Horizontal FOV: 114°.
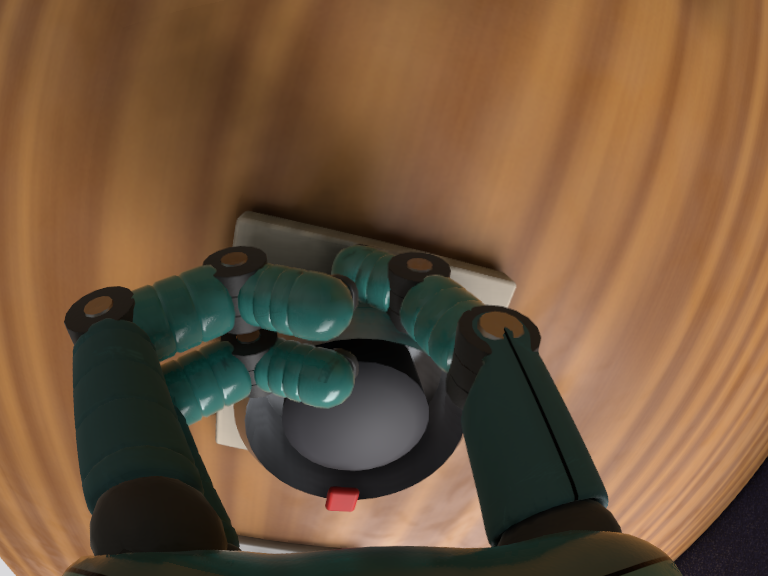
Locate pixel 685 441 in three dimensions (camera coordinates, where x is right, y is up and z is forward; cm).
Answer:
(26.7, -13.6, 25.0)

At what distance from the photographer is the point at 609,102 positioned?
136mm

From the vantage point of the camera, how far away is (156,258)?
139 millimetres

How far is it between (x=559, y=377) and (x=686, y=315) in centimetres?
10.0

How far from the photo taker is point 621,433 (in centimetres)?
22.2

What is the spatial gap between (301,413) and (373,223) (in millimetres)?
74

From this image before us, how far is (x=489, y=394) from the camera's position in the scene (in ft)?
0.230

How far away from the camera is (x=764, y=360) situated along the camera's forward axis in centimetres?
23.5

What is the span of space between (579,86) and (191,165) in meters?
0.160

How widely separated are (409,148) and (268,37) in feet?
0.221

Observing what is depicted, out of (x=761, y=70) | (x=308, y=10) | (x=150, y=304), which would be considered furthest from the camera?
(x=761, y=70)

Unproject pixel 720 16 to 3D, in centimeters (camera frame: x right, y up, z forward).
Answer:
(19.2, 15.5, 11.9)

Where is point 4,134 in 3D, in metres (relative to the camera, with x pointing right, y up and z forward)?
(-0.173, 0.070, 0.104)

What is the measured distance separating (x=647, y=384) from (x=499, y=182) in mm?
175

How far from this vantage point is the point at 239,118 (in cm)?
12.4

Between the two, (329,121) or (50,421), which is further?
(50,421)

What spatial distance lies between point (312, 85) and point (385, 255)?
0.068 meters

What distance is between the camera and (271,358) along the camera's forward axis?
95mm

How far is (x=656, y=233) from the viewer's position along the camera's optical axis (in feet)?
0.539

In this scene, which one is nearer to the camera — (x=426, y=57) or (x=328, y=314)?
(x=328, y=314)

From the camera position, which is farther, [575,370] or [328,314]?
[575,370]

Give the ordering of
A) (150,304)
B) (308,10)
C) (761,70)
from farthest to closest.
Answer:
(761,70), (308,10), (150,304)

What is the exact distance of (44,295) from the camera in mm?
136
